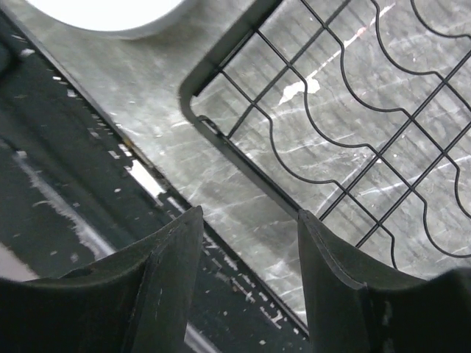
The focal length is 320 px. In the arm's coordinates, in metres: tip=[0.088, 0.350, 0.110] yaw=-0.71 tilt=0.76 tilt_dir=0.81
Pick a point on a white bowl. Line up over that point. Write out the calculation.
White bowl: at (119, 18)
Where the gripper would land: (248, 184)
Gap right in the image ~ -0.067 m
Gap up in the image ~ 0.098 m
Image right, in the arm's axes = (cos(yaw), sin(yaw)) = (cos(-0.71), sin(-0.71)) = (0.758, -0.652)
Image up, in the arm's axes = (-sin(yaw), cos(yaw)) = (0.652, 0.758)
Move = gap right * image right + gap up * image up = -0.067 * (0.758, -0.652) + 0.098 * (0.652, 0.758) = (0.013, 0.118) m
Goal = tip + move = (0.088, 0.350) + (0.013, 0.118) = (0.101, 0.468) m
Distance to move = sqrt(0.013**2 + 0.118**2) = 0.119 m
Lined up before the move (within 0.02 m)? 0.119 >= 0.02, so no
